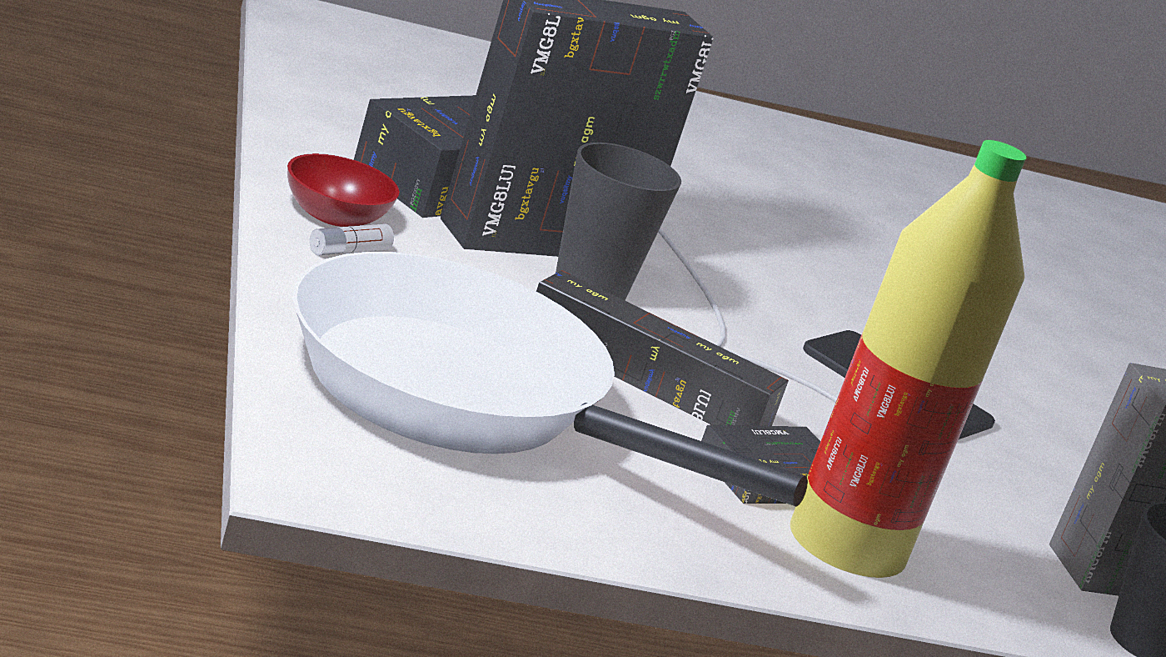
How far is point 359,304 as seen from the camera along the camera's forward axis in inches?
66.30

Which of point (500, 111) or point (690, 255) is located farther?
point (690, 255)

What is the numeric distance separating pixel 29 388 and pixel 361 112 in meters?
0.818

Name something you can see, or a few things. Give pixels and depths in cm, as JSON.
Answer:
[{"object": "cup", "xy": [614, 214], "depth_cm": 179.9}, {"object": "box", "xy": [671, 358], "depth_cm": 170.4}]

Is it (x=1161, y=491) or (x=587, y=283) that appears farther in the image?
(x=587, y=283)

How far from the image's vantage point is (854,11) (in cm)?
450.6

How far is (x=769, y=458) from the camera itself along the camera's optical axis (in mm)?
1628

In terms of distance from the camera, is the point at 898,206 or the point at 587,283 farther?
the point at 898,206

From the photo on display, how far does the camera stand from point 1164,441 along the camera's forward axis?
62.51 inches

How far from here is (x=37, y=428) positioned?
262.0 cm

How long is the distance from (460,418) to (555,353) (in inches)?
7.41

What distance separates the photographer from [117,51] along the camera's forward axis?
12.354 feet

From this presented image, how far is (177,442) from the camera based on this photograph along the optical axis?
8.810ft

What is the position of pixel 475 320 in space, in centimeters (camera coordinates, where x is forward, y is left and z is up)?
(172.0, 8.3, 0.6)

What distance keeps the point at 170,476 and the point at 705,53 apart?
3.374 feet

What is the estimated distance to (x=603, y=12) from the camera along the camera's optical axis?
72.06 inches

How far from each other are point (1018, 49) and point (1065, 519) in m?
3.087

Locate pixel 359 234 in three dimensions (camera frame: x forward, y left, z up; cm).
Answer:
(178.5, 17.8, 7.5)
